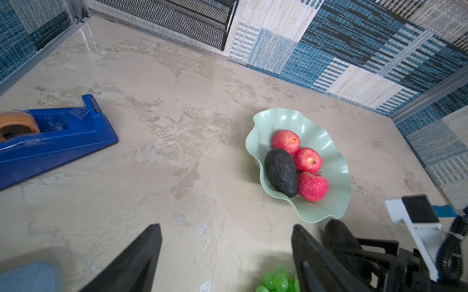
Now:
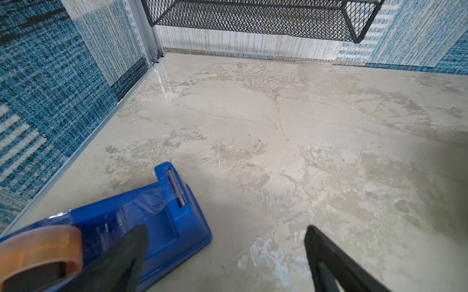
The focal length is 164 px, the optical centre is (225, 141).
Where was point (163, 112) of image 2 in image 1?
[87, 68]
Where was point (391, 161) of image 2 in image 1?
[227, 117]
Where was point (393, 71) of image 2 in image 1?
[255, 72]
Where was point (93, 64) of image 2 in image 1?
[11, 11]
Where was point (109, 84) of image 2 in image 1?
[27, 32]
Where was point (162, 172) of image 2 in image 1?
[86, 98]
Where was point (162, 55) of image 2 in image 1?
[87, 15]
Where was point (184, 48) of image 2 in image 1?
[110, 14]
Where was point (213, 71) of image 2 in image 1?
[134, 44]
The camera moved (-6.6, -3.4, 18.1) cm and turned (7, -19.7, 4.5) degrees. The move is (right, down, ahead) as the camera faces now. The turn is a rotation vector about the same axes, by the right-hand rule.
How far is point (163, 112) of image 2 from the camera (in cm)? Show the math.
Same point in image 1: (87, 68)
Lens distortion: small, but non-square pixels can throw off triangulation
Depth ≈ 26.4 cm
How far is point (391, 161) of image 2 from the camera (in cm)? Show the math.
Same point in image 1: (227, 117)
Lens distortion: small
With the camera's turn undone = (227, 117) rotated by (-7, 19.7, -4.5) degrees = (284, 134)
Disparity in x = 284 - 391 = -107 px
Pixels from centre = 284 - 225 = 59 px
Depth = (focal length * move right - pixels from centre * move ahead) / disparity = (164 * (-6.6) - 59 * 18.1) / (-107) = (-1082.4 - 1067.9) / (-107) = -2150.3 / (-107) = 20.1 cm
